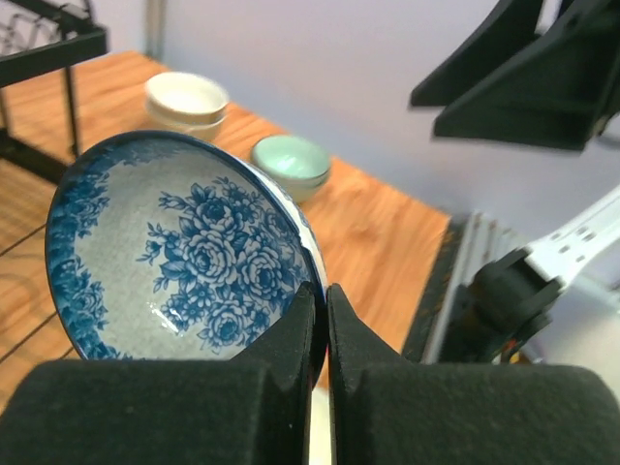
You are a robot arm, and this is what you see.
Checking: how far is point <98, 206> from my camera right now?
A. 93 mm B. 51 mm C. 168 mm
C
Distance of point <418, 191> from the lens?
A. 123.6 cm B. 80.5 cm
B
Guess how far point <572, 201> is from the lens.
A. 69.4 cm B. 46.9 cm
A
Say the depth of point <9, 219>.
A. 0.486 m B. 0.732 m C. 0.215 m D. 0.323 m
A
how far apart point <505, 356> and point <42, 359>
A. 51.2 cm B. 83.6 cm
A
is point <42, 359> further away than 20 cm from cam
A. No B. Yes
B
